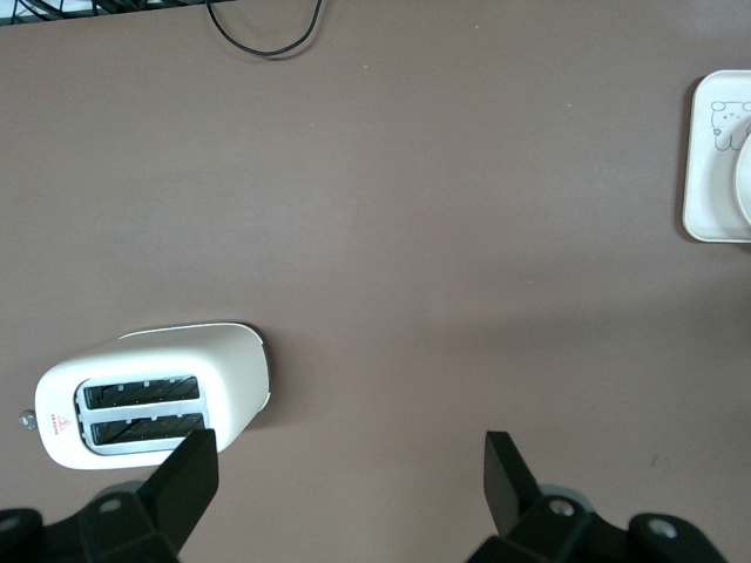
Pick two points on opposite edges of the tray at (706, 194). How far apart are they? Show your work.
True size ≈ 22.2 cm
Edge pixels: (716, 72), (716, 242)
Apparent size = 242 − 72 = 170 px
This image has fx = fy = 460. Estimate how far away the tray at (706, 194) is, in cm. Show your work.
Distance from the camera = focal length × true size ÷ apparent size = 460 × 22.2 ÷ 170 = 60.1 cm
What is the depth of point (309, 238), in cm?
62.3
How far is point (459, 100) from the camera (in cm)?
60.5
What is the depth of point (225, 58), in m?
0.61
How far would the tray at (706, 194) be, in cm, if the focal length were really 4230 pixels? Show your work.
Distance from the camera = focal length × true size ÷ apparent size = 4230 × 22.2 ÷ 170 = 552.4 cm
